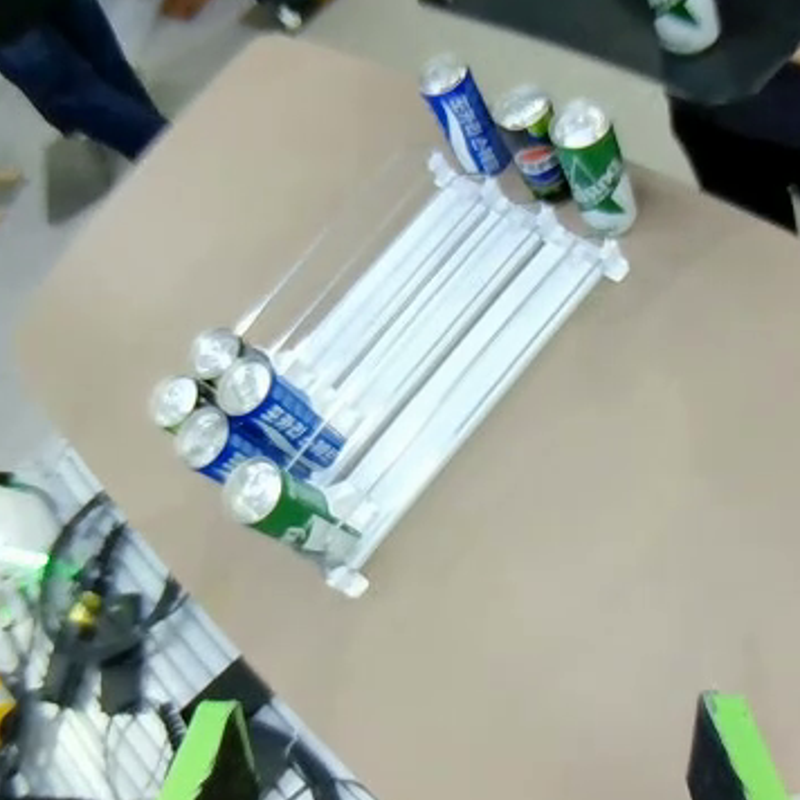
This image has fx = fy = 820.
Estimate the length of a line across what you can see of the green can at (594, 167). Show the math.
Real span ≈ 4.8 cm
Endpoints: (567, 177), (621, 159)
Span in the image = sqrt((621 - 567)^2 + (177 - 159)^2) = 57 px
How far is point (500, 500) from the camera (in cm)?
68.1
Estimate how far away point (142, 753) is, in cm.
87.5
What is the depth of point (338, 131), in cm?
91.2
